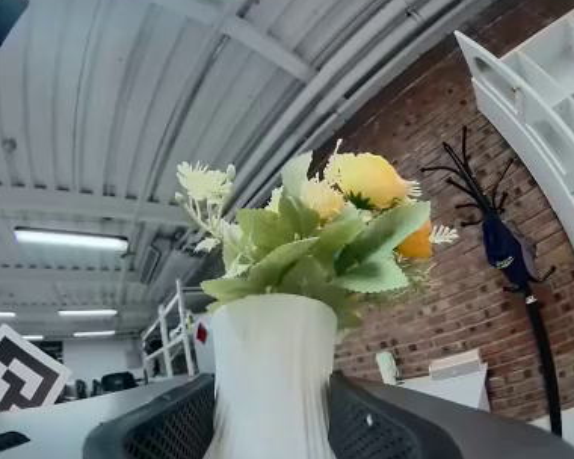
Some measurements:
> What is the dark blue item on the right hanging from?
The dark blue item is hanging from a black coat stand.
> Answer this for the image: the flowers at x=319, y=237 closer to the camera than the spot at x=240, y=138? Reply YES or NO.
YES
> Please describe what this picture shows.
The picture shows a white vase of yellow, orange and white flowers with green leaves between dark gripper fingers, in a room with a brick wall, a coat stand and a white corrugated ceiling.
